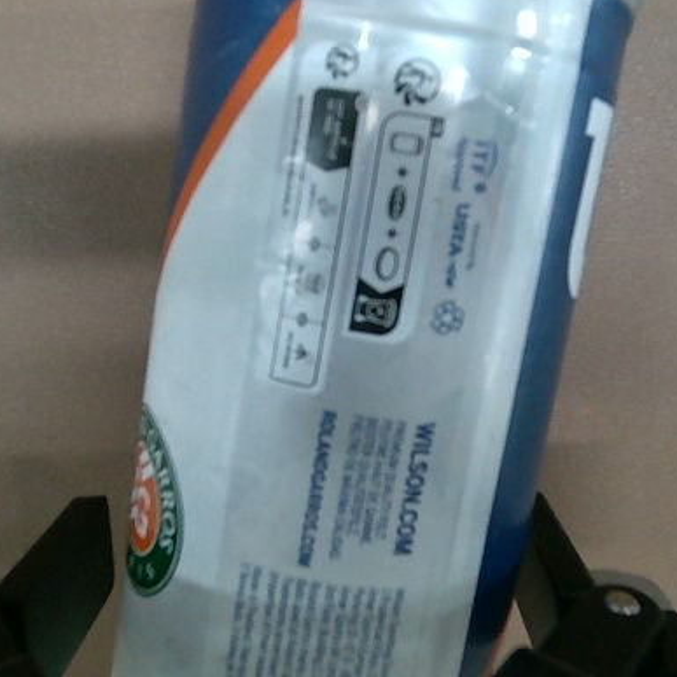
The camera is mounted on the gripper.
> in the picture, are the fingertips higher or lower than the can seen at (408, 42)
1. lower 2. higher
1
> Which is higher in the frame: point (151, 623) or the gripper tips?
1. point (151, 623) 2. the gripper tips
2
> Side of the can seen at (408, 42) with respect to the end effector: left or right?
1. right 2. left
1
